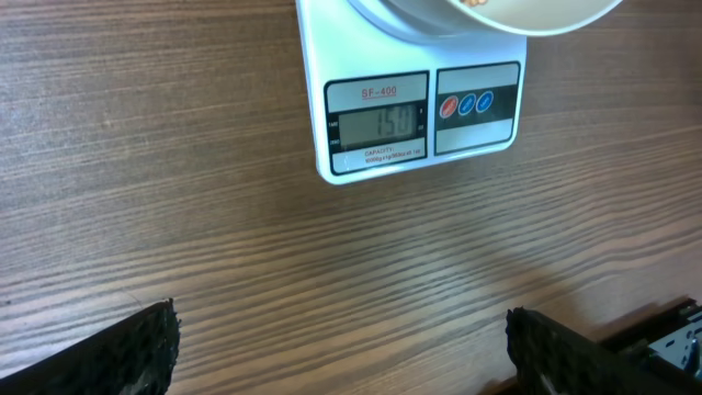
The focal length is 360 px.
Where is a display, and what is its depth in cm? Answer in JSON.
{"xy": [384, 124], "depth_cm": 21.6}
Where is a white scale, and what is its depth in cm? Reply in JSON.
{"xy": [415, 82], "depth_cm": 21.3}
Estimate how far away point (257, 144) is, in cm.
20.8
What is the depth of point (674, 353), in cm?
40.6
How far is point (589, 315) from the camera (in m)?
0.377
